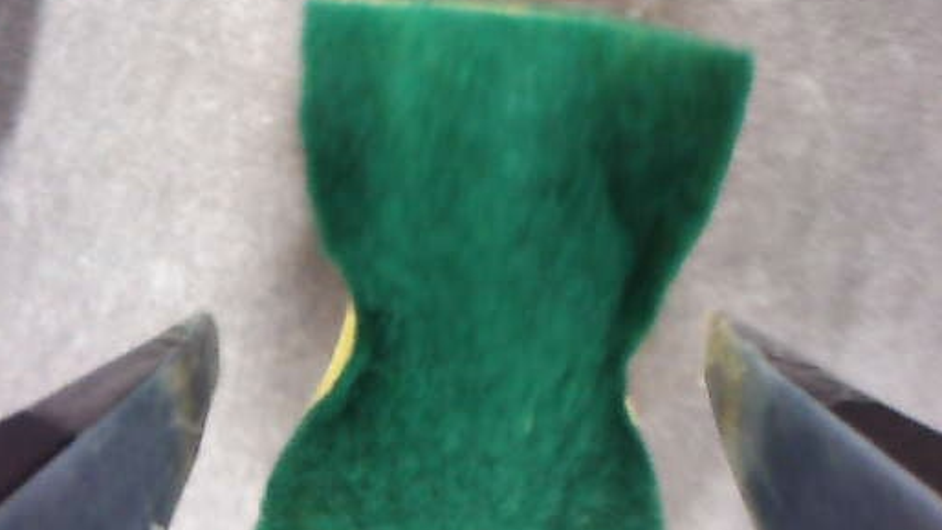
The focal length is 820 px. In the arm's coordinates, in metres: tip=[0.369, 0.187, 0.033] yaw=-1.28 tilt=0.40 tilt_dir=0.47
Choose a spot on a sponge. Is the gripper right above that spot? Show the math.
Sponge: at (515, 164)
Where the gripper would land: (471, 314)
Gap right in the image ≈ 0.008 m
Gap up in the image ≈ 0.028 m
Image right, in the arm's axes = (cos(yaw), sin(yaw)) = (cos(-1.28), sin(-1.28)) = (0.287, -0.958)
Image up, in the arm's axes = (-sin(yaw), cos(yaw)) = (0.958, 0.287)
Move = gap right × image right + gap up × image up = 0.008 × (0.287, -0.958) + 0.028 × (0.958, 0.287) = (0.029, 0.000) m
Target = tip + move = (0.369, 0.187) + (0.029, 0.000) = (0.398, 0.187) m
Distance to move = √(0.029² + 0.000²) = 0.029 m
Lined up (within 0.02 m)? 0.029 ≥ 0.02, so no
